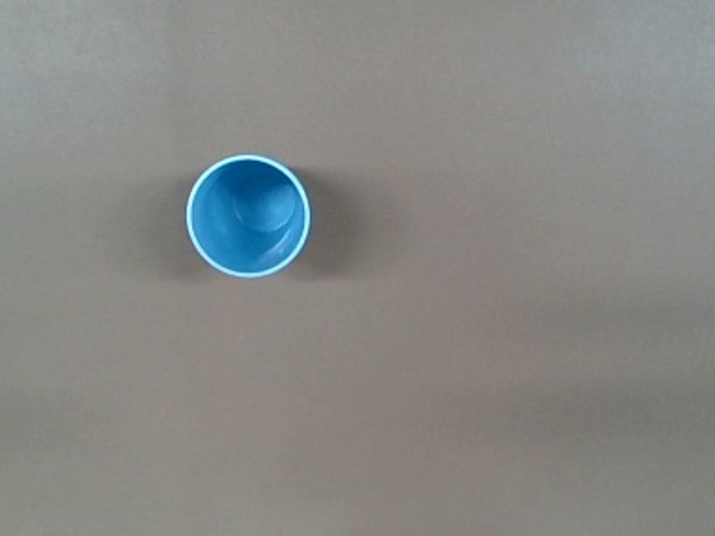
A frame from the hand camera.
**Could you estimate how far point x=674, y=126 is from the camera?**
roughly 0.558 m

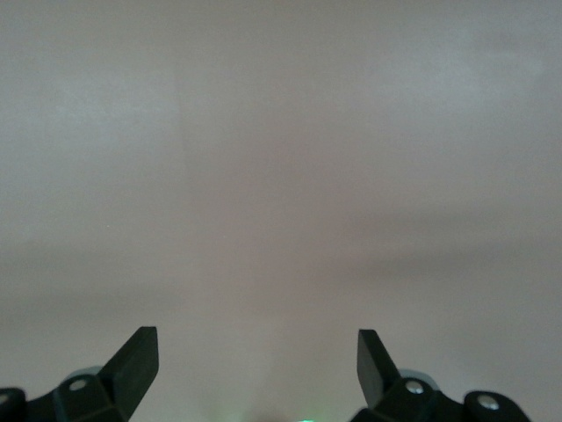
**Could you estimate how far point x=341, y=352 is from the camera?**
roughly 0.605 m

